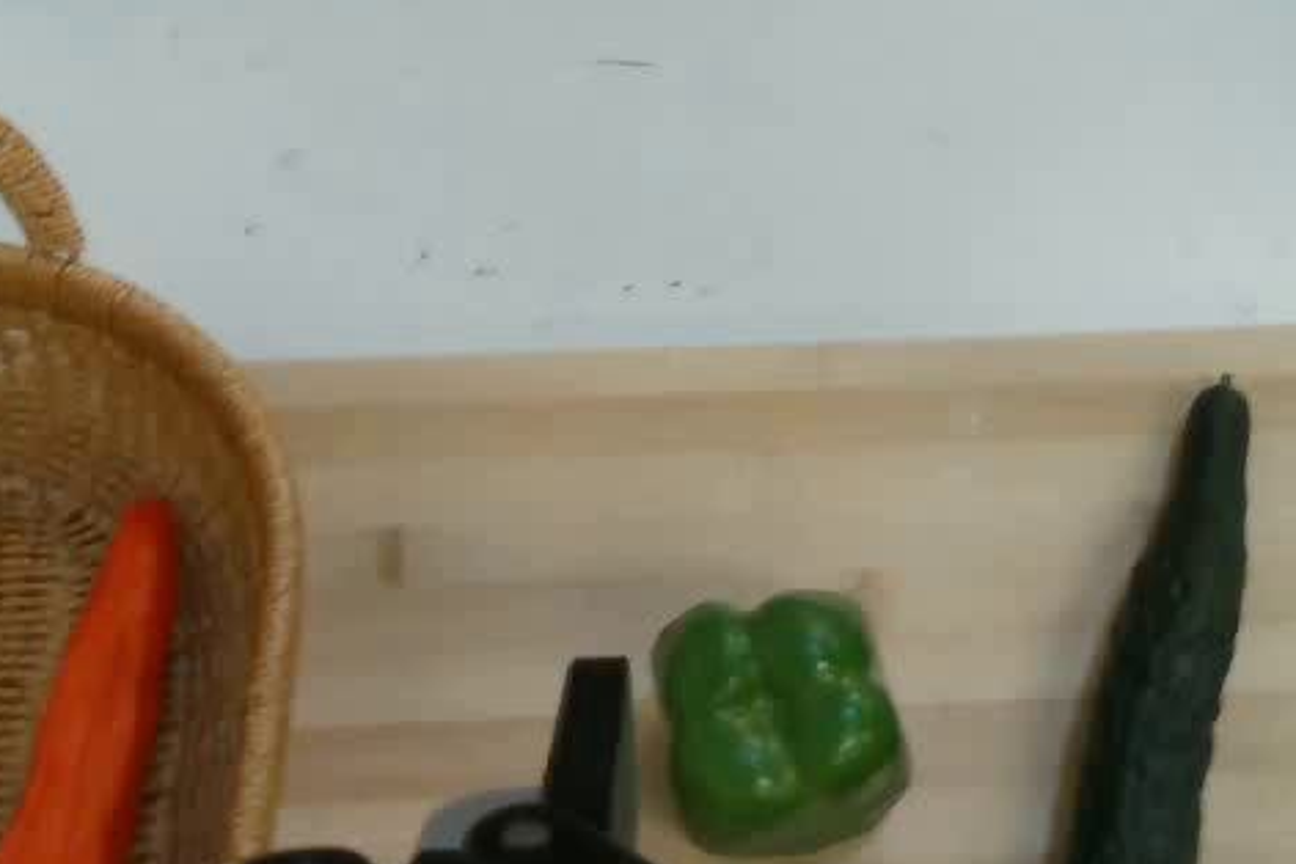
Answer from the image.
For the wooden cutting board at (628, 493), the stationary target, which direction must the dark cucumber be moved horizontally in the image?
1. left
2. right
Answer: 1
Is the green bell pepper narrow enough for fingers limited to a 140 millimetres opening?
1. Yes
2. No
Answer: 1
Going by the photo, to move the basket at (221, 471) to where the wooden cutting board at (628, 493) is, would you go right or left?
1. right
2. left
Answer: 1
Considering only the image's vertical axis, to reach the basket at (221, 471), which way does the dark cucumber need to move?
1. up
2. down
Answer: 1
Relative to the photo, should the wooden cutting board at (628, 493) be pushed down or up so it arrives at the dark cucumber?
1. down
2. up
Answer: 1
